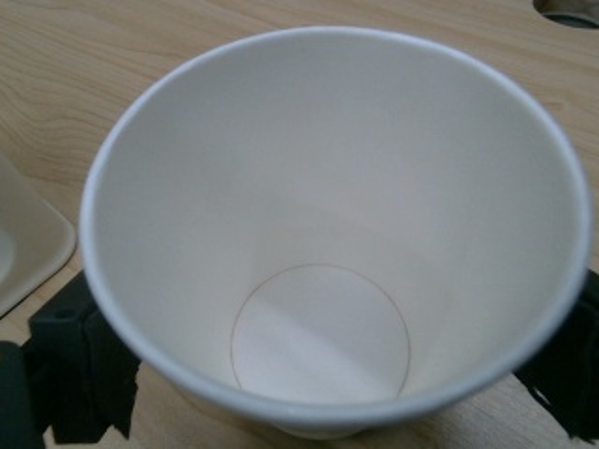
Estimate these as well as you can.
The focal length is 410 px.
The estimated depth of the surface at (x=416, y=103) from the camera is 7.2 centimeters.
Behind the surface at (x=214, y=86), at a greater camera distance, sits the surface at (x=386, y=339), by 4.1 centimeters.
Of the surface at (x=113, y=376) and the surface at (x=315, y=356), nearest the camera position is the surface at (x=113, y=376).
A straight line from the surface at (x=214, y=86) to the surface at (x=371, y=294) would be 8.1 centimeters long.
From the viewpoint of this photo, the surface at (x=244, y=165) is 7.8 centimeters away.
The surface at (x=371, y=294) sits 13.0 centimeters from the camera.
